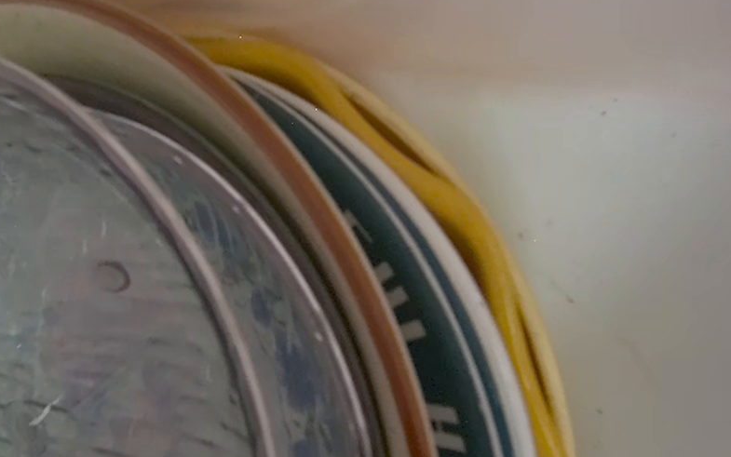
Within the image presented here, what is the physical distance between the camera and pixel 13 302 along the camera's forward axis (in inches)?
4.99

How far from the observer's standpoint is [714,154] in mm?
143

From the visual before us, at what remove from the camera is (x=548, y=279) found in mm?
155

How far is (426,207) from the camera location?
0.13m

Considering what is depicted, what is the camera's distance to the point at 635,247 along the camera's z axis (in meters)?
0.15

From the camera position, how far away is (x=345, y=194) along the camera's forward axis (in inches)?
4.53

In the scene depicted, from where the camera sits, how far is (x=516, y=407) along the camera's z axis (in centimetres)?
11.8

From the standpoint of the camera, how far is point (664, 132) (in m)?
0.14
